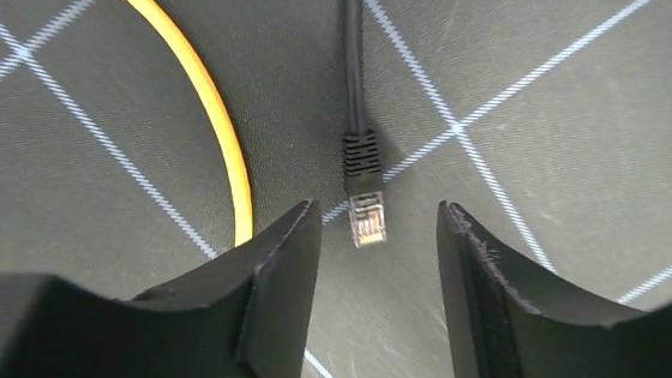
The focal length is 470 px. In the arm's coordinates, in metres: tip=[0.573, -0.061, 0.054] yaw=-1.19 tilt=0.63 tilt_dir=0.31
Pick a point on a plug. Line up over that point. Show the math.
Plug: pixel (366, 219)
Spot straight below the gripper: (374, 193)
Gap right in the picture ~ -0.003 m
Gap up in the picture ~ -0.011 m
Picture right, in the arm's axes = (cos(yaw), sin(yaw)) = (cos(-1.19), sin(-1.19)) = (0.372, -0.928)
Picture up, in the arm's axes = (-sin(yaw), cos(yaw)) = (0.928, 0.372)
Move = gap right * picture right + gap up * picture up = -0.003 * (0.372, -0.928) + (-0.011) * (0.928, 0.372) = (-0.011, -0.001) m
Target = tip + move = (0.573, -0.061) + (-0.011, -0.001) = (0.562, -0.062) m
Distance to move = sqrt((-0.011)**2 + (-0.001)**2) = 0.011 m
Lined up to begin with (within 0.02 m)? 0.011 < 0.02, so yes
